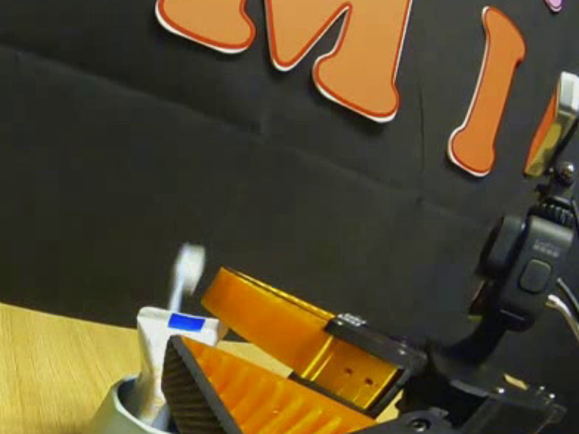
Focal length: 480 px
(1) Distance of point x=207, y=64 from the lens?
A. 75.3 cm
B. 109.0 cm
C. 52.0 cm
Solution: C.
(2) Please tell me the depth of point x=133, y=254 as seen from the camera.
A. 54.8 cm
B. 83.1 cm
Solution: A.
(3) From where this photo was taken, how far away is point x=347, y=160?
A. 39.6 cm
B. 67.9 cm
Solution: B.
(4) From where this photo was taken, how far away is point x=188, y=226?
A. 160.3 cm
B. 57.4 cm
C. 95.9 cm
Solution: B.
